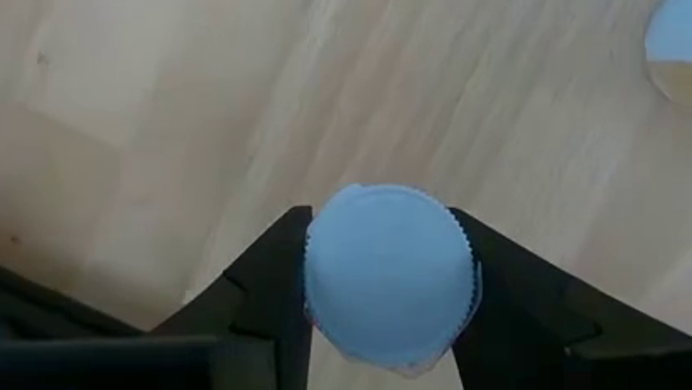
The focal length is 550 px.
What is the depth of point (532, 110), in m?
0.144
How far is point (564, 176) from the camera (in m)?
0.145
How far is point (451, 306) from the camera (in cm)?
7.9
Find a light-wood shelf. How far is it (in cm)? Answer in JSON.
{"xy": [203, 32], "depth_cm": 18.7}
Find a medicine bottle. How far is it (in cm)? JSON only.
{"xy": [390, 279], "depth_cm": 8.1}
